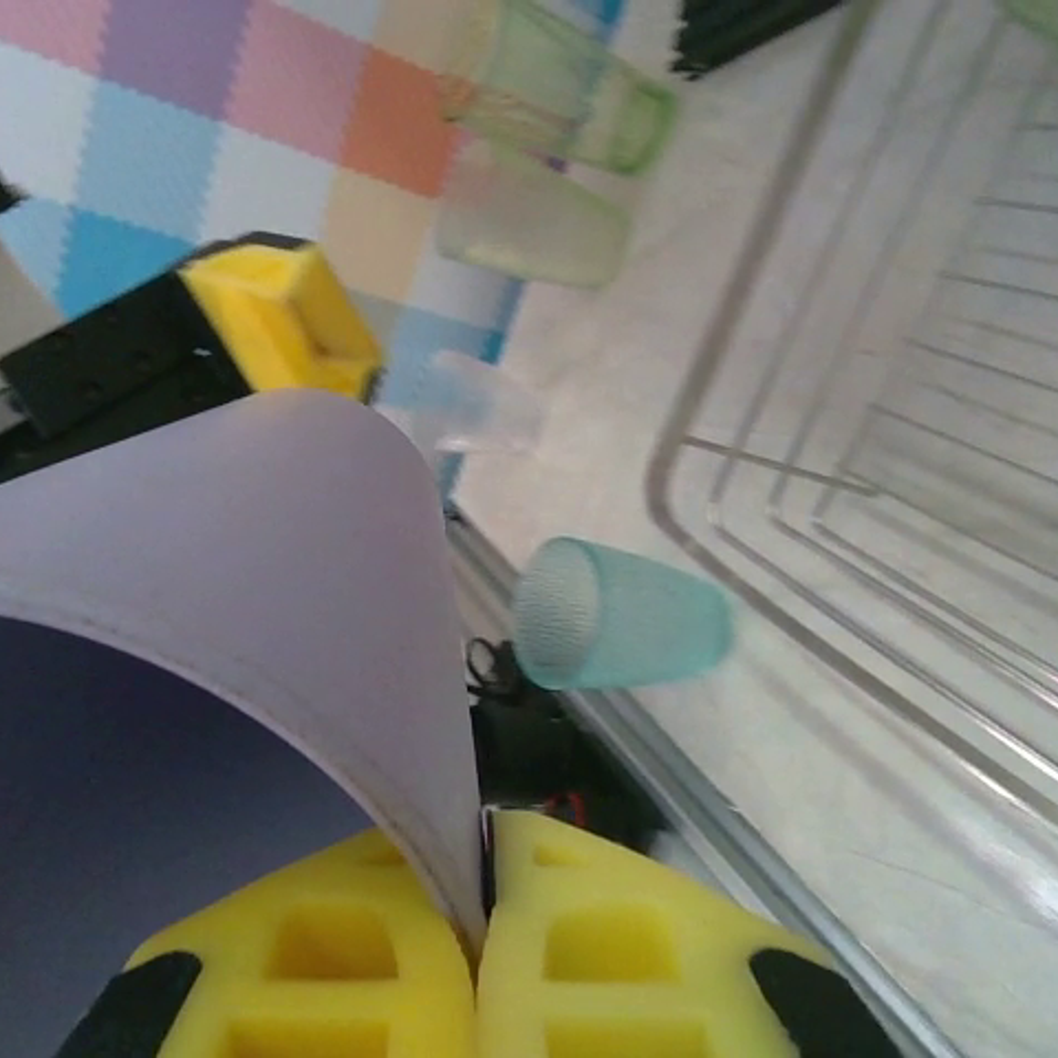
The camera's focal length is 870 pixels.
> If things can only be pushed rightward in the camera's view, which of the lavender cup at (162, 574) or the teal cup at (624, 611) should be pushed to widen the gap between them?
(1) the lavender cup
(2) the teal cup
(2) the teal cup
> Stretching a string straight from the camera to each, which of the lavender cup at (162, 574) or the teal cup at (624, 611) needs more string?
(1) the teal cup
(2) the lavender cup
(1) the teal cup
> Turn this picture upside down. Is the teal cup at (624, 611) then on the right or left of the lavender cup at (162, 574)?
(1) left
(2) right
(1) left
